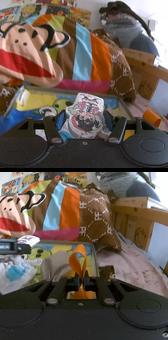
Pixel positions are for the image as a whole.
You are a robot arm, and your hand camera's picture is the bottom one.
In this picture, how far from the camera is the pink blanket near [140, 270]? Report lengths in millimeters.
211 mm

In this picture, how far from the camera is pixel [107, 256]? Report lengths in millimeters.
297 mm

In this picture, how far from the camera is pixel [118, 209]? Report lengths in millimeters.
565 mm

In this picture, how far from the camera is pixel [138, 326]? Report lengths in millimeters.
33 mm

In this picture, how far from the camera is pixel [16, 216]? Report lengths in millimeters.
317 mm

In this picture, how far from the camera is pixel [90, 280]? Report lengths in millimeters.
100 mm

